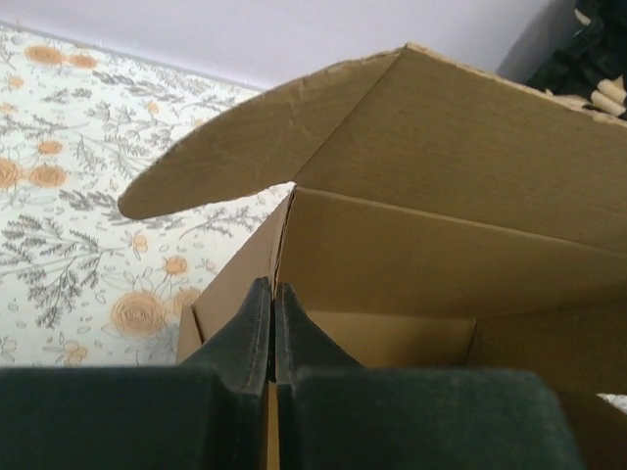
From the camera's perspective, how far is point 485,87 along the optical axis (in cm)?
11.0

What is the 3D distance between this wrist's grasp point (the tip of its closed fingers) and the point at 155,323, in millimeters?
200

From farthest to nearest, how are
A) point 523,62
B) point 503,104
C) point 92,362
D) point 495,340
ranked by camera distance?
point 523,62, point 495,340, point 92,362, point 503,104

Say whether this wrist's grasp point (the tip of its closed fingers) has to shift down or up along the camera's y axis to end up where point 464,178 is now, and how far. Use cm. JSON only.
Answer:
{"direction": "up", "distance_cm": 3.9}

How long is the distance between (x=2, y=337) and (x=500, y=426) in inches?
12.66

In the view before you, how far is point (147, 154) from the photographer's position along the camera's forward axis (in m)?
0.423

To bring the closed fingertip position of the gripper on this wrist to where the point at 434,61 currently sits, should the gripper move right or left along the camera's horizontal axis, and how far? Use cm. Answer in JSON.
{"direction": "right", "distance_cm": 4.2}

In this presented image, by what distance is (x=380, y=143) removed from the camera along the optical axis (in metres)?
0.125

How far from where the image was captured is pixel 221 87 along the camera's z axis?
0.561 m

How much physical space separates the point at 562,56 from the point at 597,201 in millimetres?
527

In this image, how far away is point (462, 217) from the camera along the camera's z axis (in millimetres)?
174

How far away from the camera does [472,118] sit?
0.394ft

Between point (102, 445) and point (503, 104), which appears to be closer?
point (102, 445)

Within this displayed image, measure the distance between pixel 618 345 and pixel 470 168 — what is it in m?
0.227

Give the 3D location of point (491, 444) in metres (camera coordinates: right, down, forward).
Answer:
(0.013, 0.015, 0.032)

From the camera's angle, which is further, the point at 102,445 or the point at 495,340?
the point at 495,340

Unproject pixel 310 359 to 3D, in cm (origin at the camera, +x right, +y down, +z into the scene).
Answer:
(-0.1, 2.5, 8.3)

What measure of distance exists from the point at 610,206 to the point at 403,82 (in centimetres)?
11.5

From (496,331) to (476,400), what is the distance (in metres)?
0.356

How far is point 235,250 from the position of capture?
15.28 inches

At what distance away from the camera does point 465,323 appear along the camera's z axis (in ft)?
1.188

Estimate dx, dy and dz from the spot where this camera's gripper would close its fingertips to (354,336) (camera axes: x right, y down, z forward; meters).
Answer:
(0.042, 0.053, 0.159)

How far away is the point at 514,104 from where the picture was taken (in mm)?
116

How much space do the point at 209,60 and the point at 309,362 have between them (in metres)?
0.587

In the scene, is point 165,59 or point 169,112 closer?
point 169,112

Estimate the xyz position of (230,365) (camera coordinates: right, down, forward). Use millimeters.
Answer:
(-16, 25, 78)

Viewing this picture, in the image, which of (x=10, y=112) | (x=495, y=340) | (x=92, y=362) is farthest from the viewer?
(x=10, y=112)
